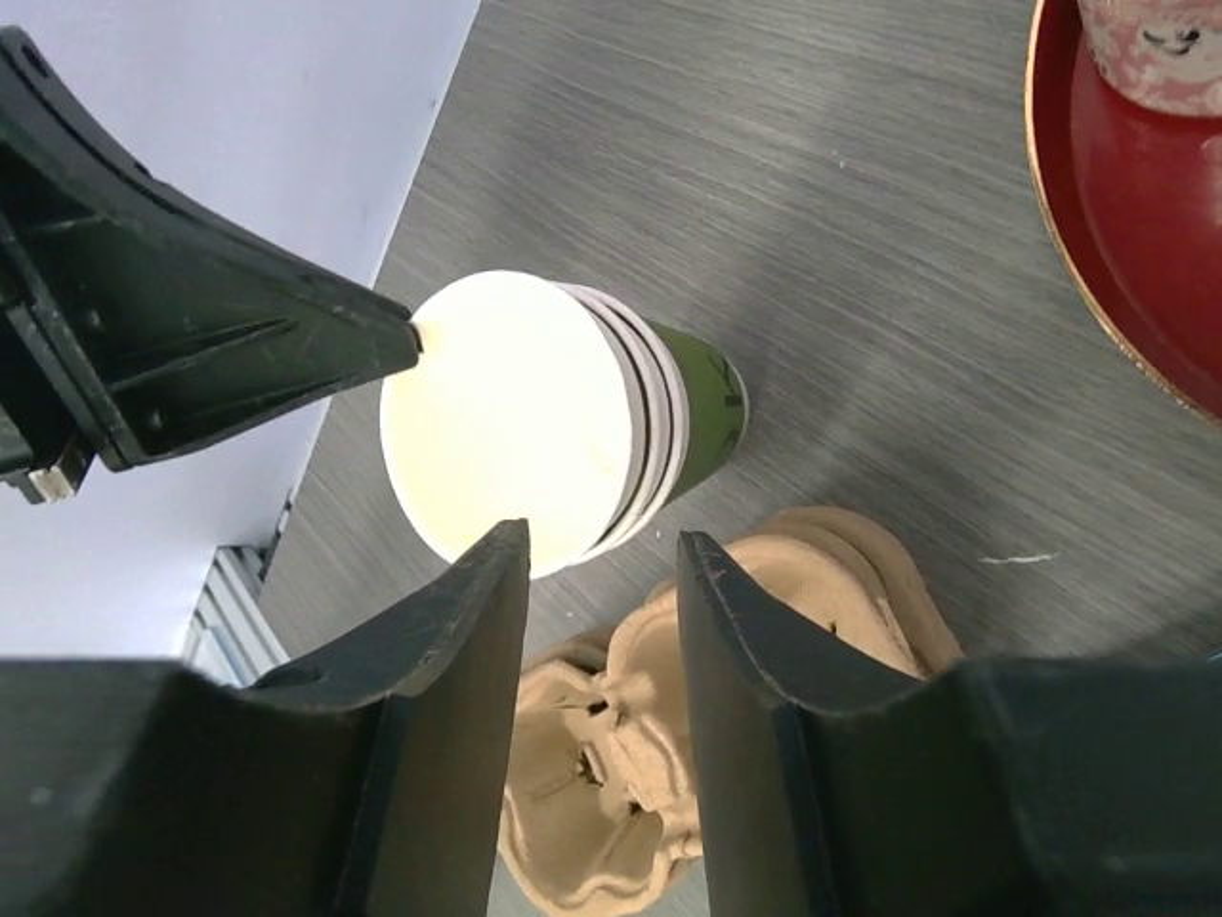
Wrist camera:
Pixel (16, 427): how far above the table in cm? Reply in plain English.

It's 25.6 cm up.

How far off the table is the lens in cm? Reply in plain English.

The camera is at 30.5 cm.

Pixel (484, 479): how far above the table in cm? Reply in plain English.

It's 15.5 cm up.

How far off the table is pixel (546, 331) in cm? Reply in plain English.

Its height is 15.9 cm.

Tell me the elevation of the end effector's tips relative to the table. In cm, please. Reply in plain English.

I'd estimate 18.9 cm.

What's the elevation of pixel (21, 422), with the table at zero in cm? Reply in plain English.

It's 25.4 cm up.

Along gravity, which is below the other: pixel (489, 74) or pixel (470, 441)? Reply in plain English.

It's pixel (489, 74).

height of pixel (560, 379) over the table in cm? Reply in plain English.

Its height is 15.6 cm.

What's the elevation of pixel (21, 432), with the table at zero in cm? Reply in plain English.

Its height is 25.5 cm.

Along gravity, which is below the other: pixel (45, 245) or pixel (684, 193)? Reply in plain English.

It's pixel (684, 193).

